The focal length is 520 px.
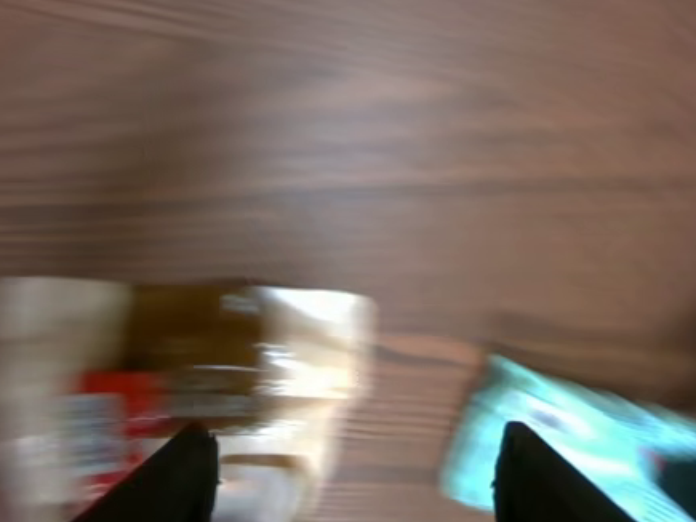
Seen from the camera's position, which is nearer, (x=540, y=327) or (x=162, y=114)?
(x=162, y=114)

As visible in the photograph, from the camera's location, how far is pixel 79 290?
0.22 m

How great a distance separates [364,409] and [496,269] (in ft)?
0.32

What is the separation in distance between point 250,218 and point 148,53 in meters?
0.08

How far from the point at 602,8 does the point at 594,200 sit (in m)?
0.09

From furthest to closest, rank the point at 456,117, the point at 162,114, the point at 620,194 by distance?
the point at 620,194 → the point at 456,117 → the point at 162,114

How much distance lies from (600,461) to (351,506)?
0.433 ft

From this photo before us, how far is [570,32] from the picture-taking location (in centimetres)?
24.5

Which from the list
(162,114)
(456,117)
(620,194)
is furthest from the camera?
(620,194)

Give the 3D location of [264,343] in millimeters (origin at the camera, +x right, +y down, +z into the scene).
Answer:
(-37, 37, 231)

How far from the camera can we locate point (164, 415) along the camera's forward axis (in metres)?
0.21

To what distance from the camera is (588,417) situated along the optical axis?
26.2cm

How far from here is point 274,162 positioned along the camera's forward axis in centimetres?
23.0

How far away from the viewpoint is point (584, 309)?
27.3cm

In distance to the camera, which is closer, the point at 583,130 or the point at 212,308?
the point at 212,308

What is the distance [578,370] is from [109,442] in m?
0.23

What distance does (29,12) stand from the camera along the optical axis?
203 millimetres

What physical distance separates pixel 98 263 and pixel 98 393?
5.5cm

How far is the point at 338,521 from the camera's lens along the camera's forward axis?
10.58 inches

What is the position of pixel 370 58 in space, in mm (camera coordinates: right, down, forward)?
(10, -89, 230)

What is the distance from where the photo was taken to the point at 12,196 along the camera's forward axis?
0.699ft

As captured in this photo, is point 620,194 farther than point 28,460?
Yes

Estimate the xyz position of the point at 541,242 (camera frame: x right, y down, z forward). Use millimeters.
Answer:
(97, -9, 261)
